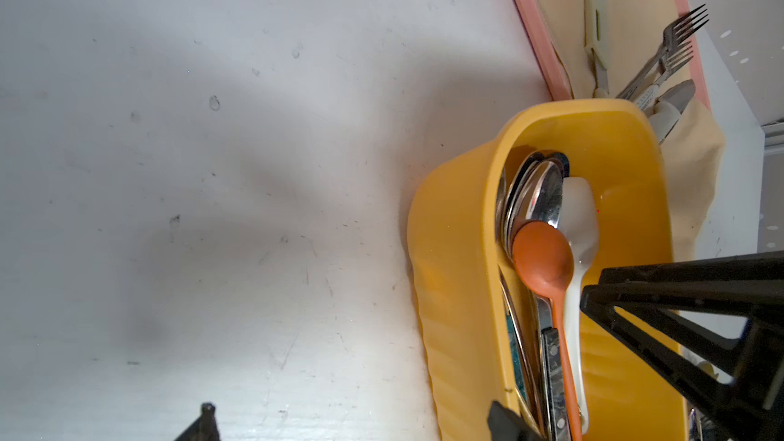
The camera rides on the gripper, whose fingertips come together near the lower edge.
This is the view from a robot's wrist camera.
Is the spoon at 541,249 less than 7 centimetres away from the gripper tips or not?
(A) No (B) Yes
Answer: A
